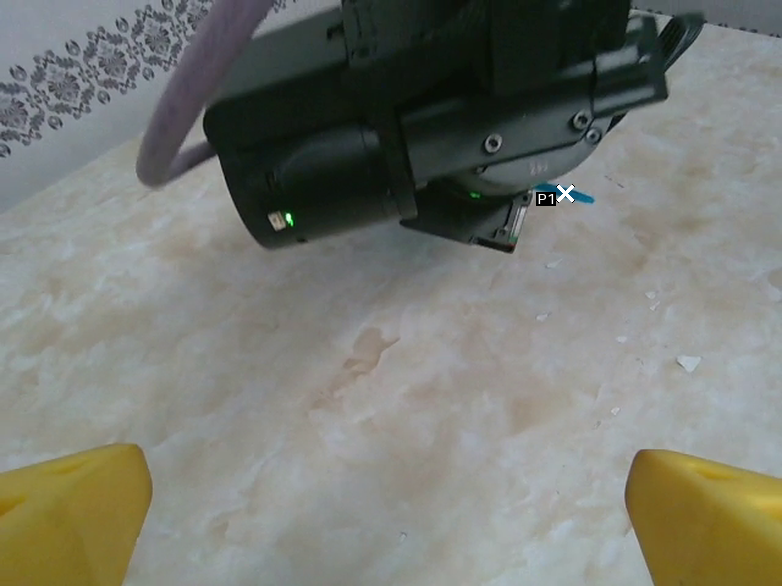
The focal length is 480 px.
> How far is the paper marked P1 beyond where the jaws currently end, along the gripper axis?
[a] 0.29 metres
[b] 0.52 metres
a
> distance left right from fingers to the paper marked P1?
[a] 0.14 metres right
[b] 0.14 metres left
a
